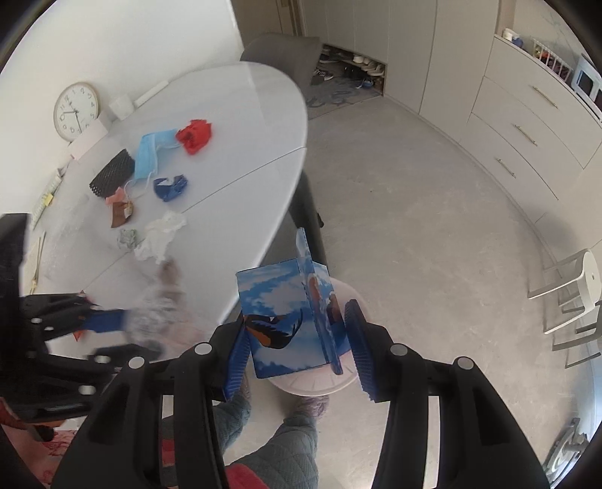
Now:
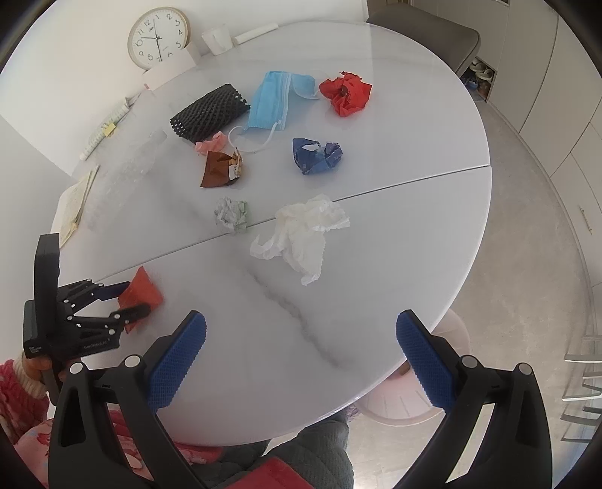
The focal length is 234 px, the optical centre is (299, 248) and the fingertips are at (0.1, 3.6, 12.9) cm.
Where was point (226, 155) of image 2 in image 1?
[122, 202]
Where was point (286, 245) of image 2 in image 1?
[149, 245]
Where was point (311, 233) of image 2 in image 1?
[162, 234]
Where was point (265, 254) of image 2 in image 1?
[141, 255]
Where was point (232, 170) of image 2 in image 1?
[126, 211]
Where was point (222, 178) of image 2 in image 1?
[122, 218]
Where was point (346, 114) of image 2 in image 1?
[194, 152]
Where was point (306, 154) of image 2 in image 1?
[165, 188]
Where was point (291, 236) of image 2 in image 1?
[150, 239]
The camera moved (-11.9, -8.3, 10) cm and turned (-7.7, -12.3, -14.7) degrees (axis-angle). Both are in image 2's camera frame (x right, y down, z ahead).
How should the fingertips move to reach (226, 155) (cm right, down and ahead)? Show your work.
Match in image 1: (122, 202)
Lens distortion: too large to triangulate
Depth ≈ 27.7 cm
Right of the camera ≈ -9.6 cm
Down from the camera ≈ -12.1 cm
Offset = (right, down, depth) - fingertips = (-9.6, -12.1, 27.7) - (0.1, 3.6, 12.9) = (-9.7, -15.7, 14.8) cm
Between the fingers? no
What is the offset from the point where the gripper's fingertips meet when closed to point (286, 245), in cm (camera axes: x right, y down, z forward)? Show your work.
Match in image 1: (149, 245)
Lens distortion: too large to triangulate
Depth ≈ 20.3 cm
Right of the camera = (x - centre x) · depth / focal length = (286 - 299) · 20.3 / 234 = -1.1 cm
Down from the camera = (y - centre y) · depth / focal length = (245 - 248) · 20.3 / 234 = -0.3 cm
Offset = (right, down, depth) - fingertips = (-1.1, -0.3, 20.3) - (0.1, 3.6, 12.9) = (-1.2, -3.9, 7.4) cm
Between the fingers? no
